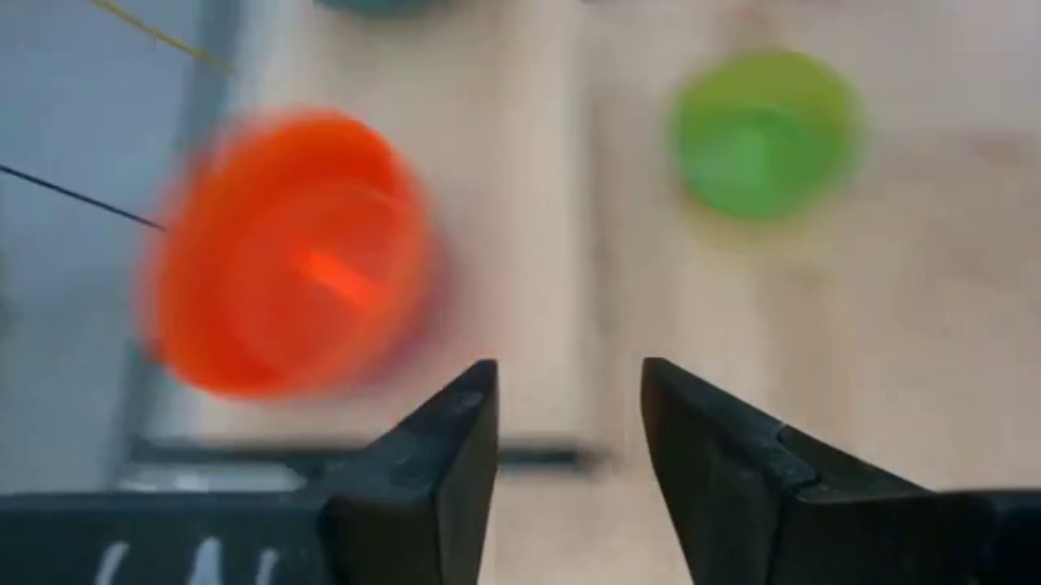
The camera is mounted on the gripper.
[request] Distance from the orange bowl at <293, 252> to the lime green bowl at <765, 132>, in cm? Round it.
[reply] around 33cm
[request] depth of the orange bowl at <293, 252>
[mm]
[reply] around 238mm
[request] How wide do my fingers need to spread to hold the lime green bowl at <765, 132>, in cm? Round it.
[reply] around 11cm
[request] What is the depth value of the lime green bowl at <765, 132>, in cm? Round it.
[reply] around 38cm
